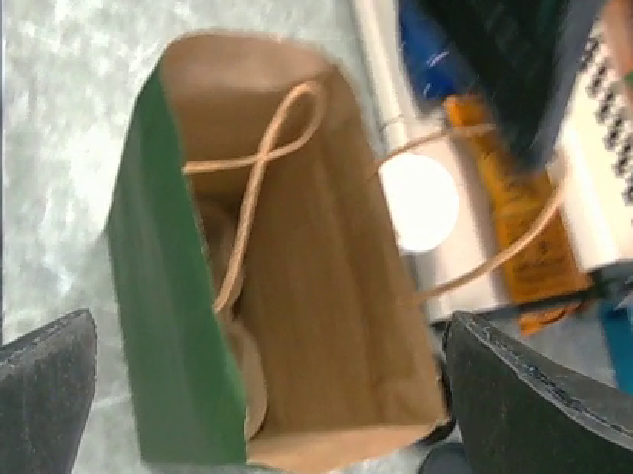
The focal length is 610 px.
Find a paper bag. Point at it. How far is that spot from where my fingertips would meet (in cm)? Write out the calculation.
Where the fingertips would meet: at (271, 325), depth ≈ 14.9 cm
Paper bag: at (328, 306), depth ≈ 40.2 cm
Forward = object depth - fingertip depth = 40.2 - 14.9 = 25.3 cm
Right of the fingertips ≈ 2.9 cm
Down from the fingertips ≈ 1.9 cm
Distance = √(forward² + right² + down²) = √(25.3² + 2.9² + 1.9²) = 25.5 cm
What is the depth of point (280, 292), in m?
0.468
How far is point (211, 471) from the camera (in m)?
0.517
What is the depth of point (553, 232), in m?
0.654
